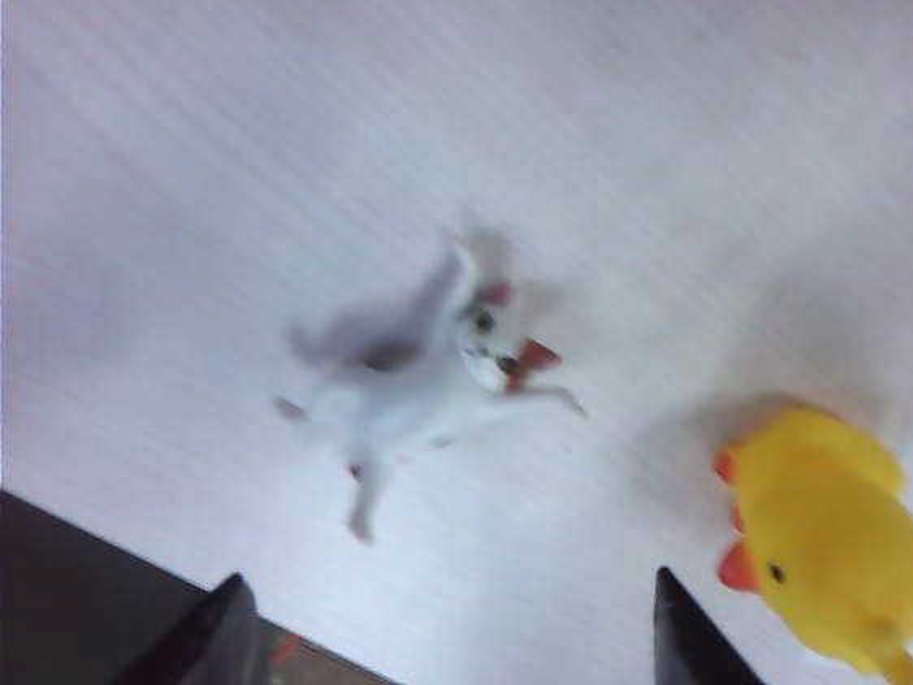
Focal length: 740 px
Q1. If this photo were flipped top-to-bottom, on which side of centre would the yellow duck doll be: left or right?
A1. right

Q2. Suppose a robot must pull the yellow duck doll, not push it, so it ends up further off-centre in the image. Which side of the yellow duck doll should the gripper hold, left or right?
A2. right

